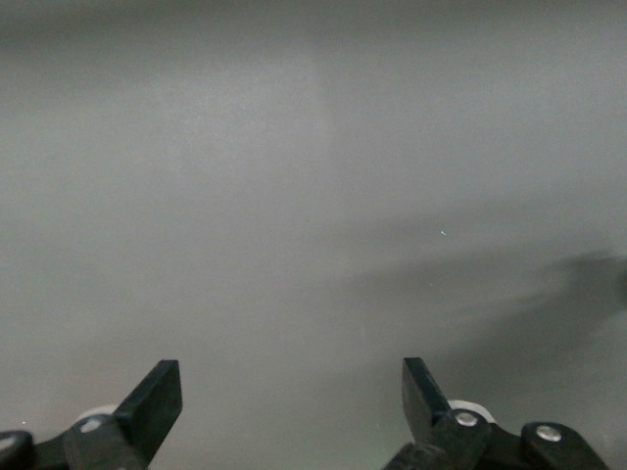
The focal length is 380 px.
Measured from the camera, the spot at (x=434, y=213) is 53.3 cm away.
Seen from the camera, the spot at (x=44, y=431) lies at a depth of 62.1 cm.
From the lens, the spot at (x=440, y=436) is about 9.9 cm away.
The spot at (x=225, y=54) has a depth from the camera of 49.1 cm.
The spot at (x=374, y=169) and the spot at (x=440, y=436) sit about 44.9 cm from each other.
The camera sees the spot at (x=374, y=169) at a depth of 52.1 cm.
In the real scene, the spot at (x=132, y=296) and the spot at (x=204, y=451) are separated by 29.0 cm, point to point.
